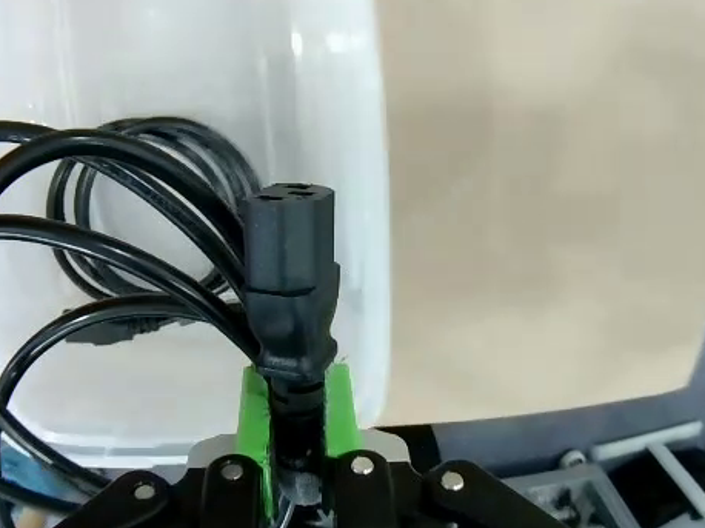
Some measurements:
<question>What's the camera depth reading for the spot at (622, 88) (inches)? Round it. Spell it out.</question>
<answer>Thirteen inches</answer>
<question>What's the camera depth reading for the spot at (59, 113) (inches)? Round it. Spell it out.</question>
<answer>Eleven inches</answer>
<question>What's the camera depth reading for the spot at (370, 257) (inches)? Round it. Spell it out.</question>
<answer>Ten inches</answer>
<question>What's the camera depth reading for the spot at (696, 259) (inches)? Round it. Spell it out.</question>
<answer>Sixteen inches</answer>
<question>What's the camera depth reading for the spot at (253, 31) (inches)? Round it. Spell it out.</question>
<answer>Twelve inches</answer>
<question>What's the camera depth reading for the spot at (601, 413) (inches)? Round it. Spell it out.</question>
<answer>Sixty-two inches</answer>
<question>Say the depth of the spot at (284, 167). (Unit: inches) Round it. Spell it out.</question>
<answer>Thirteen inches</answer>
